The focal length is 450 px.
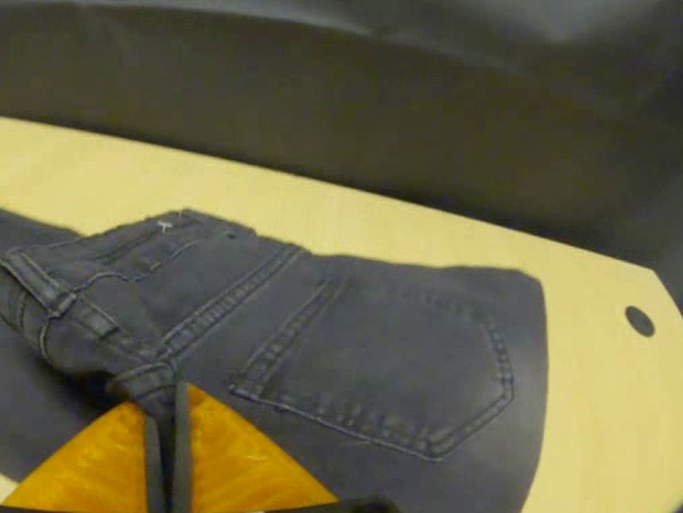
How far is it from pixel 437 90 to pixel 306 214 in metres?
0.21

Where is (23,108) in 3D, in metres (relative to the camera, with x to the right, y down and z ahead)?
(-0.404, -0.225, 0.426)

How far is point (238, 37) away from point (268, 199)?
19.2cm

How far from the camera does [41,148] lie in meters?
0.38

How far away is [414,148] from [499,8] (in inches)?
8.33

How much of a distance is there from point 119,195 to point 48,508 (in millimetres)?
334

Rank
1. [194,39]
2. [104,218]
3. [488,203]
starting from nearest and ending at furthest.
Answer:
[104,218], [194,39], [488,203]

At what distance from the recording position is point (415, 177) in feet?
1.74

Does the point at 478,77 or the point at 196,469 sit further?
the point at 478,77

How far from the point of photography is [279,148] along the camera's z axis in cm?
49.0

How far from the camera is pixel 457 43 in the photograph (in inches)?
15.87

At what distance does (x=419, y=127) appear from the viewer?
1.557 feet

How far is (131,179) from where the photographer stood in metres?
0.37

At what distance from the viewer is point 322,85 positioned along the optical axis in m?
0.43

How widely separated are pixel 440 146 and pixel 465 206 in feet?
0.36

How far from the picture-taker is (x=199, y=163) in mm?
443

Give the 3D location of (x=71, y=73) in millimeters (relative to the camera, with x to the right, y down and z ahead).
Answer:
(-303, -250, 396)

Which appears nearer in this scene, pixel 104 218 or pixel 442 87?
pixel 104 218

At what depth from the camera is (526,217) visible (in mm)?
594

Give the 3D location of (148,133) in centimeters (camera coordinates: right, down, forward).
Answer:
(-22.6, -17.0, 46.4)

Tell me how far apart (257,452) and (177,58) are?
442 mm

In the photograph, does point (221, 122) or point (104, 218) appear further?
point (221, 122)

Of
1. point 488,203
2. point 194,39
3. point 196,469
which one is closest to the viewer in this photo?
point 196,469
